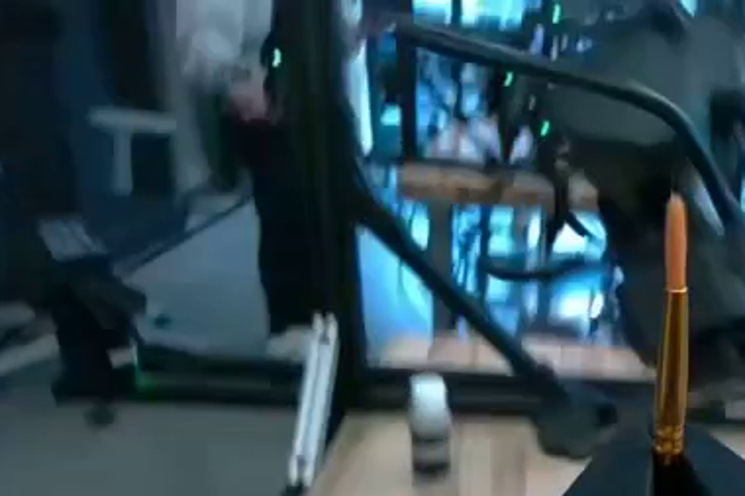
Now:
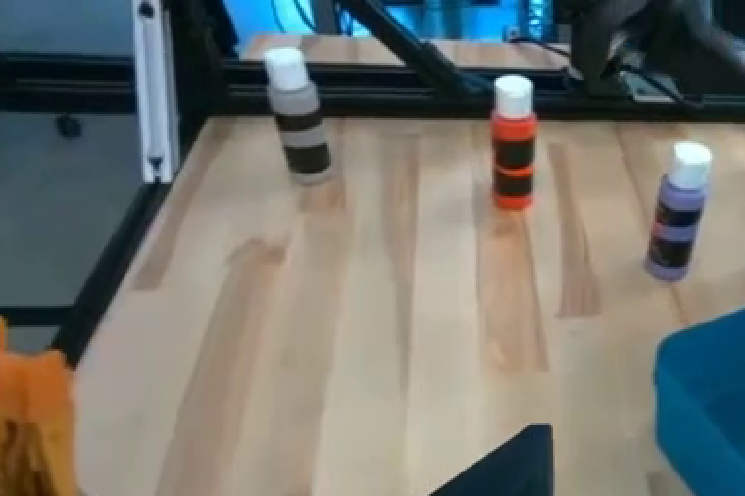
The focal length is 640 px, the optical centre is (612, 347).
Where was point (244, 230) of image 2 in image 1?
out of view
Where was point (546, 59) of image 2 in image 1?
[640, 371]
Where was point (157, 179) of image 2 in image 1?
[300, 482]
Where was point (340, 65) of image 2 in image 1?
[461, 373]
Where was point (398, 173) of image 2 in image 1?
[508, 481]
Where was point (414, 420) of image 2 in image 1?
out of view
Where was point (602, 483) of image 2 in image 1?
out of view
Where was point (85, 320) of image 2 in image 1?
out of view
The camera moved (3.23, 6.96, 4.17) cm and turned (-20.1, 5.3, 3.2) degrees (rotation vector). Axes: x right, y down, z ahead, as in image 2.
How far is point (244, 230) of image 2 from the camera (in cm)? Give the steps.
Match in image 1: out of view, so can't triangulate
Depth by eye ≈ 46.6 cm
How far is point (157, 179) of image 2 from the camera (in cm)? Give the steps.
Match in image 1: (300, 482)
Lens distortion: small
Without the rotation = (300, 482) rotated by (20.1, -5.3, -3.2) degrees = (231, 275)
Parallax in y = 275 - 179 = 96 px
Pixels from centre = 275 - 347 = -72 px
Depth = (focal length · move down - pixels from centre · move ahead) / parallax = (640 · 6.96 - (-72) · 4.17) / 96 = (4454.4 - (-300.24)) / 96 = 4754.64 / 96 = 49.5 cm
